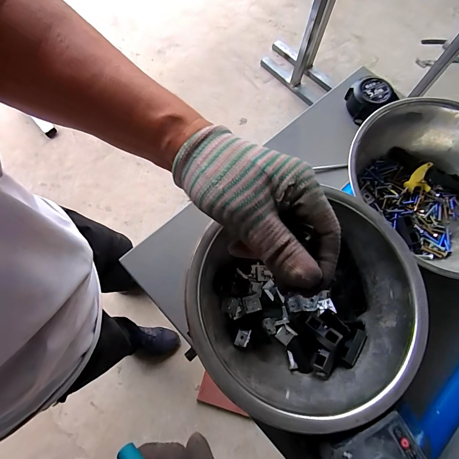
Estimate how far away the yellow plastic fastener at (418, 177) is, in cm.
42.8
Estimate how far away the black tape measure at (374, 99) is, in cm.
46.4
